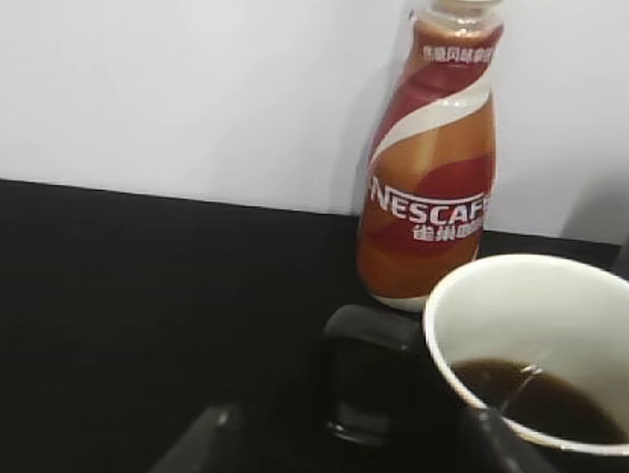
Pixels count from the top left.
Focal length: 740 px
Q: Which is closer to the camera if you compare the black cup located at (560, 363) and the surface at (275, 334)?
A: black cup located at (560, 363)
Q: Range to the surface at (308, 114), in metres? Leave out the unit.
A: 0.38
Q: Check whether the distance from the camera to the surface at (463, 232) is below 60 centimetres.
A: Yes
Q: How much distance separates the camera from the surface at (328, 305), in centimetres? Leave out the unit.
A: 35
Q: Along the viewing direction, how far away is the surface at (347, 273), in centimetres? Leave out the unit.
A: 37
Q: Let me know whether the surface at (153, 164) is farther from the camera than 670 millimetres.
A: No
